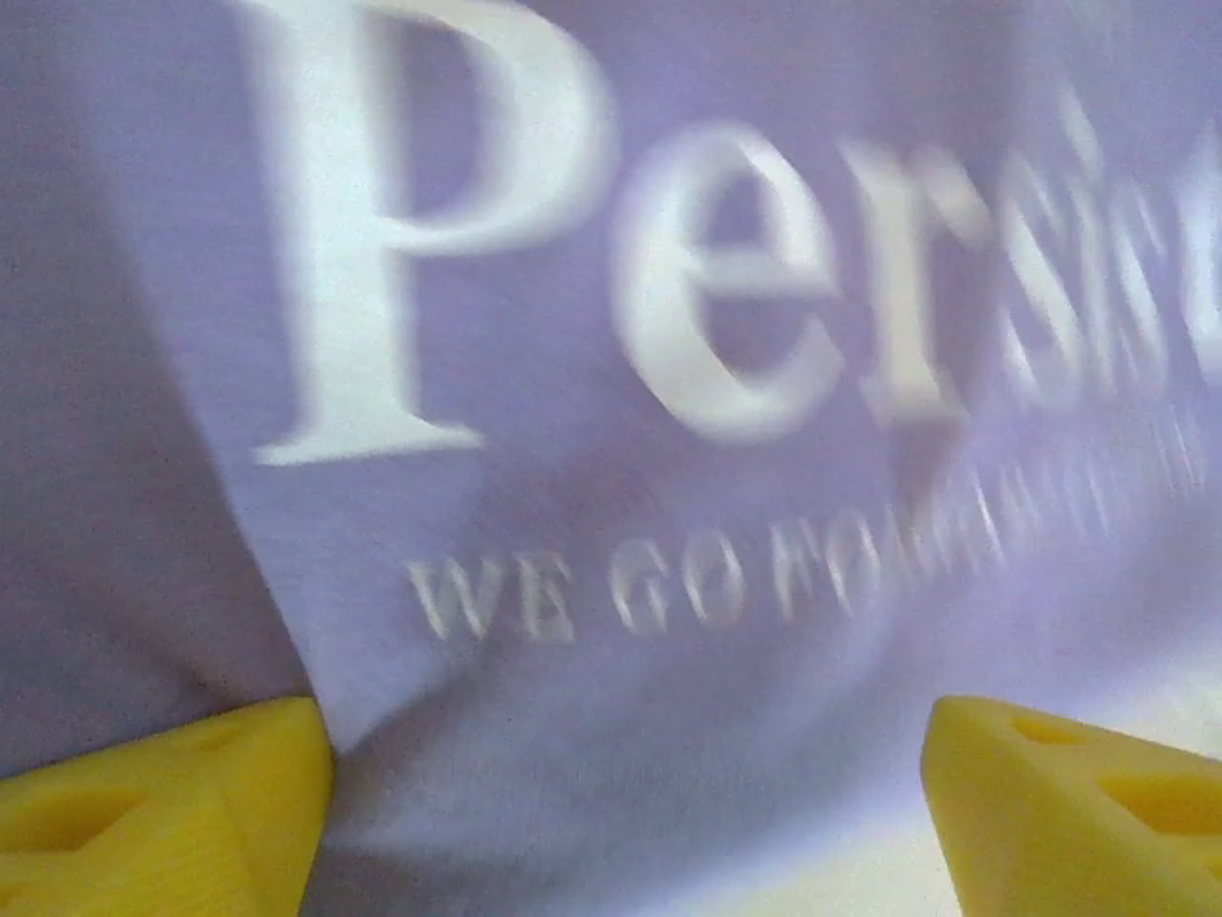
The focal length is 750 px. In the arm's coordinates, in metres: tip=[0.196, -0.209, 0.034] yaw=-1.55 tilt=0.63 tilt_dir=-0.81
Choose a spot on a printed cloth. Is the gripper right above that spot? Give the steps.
Printed cloth: at (726, 344)
Going straight down, the gripper lands at: (595, 715)
Offset right in the image ≈ 0.020 m
Offset up in the image ≈ 0.050 m
Image right, in the arm's axes = (cos(yaw), sin(yaw)) = (cos(-1.55), sin(-1.55)) = (0.021, -1.000)
Image up, in the arm's axes = (-sin(yaw), cos(yaw)) = (1.000, 0.021)
Move = offset right * image right + offset up * image up = 0.020 * (0.021, -1.000) + 0.050 * (1.000, 0.021) = (0.050, -0.019) m
Goal = tip + move = (0.196, -0.209) + (0.050, -0.019) = (0.246, -0.228) m
Length of the move = sqrt(0.050^2 + (-0.019)^2) = 0.053 m
Lined up (within 0.02 m)? 0.053 >= 0.02, so no
